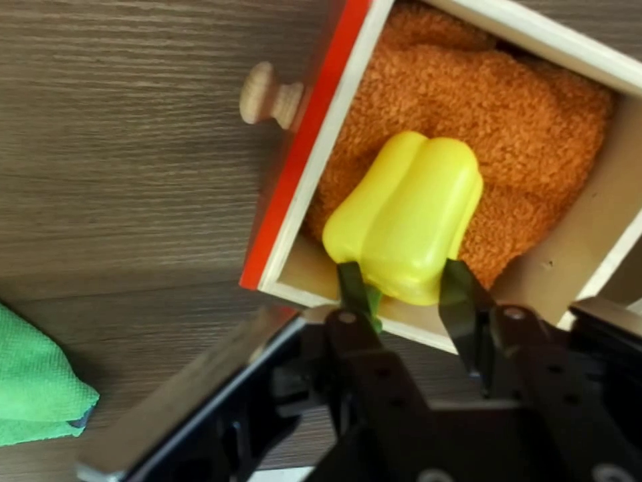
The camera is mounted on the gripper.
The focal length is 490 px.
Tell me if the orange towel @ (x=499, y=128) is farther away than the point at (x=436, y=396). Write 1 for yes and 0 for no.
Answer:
0
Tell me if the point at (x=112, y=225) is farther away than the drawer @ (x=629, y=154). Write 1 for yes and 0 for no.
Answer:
1
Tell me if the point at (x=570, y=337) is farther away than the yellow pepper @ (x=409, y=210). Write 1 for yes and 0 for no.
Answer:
0
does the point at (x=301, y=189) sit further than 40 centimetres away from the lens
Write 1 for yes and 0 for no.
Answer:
0
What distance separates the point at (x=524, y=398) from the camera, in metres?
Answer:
about 0.093 metres
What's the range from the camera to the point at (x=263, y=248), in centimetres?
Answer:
about 17.5 centimetres
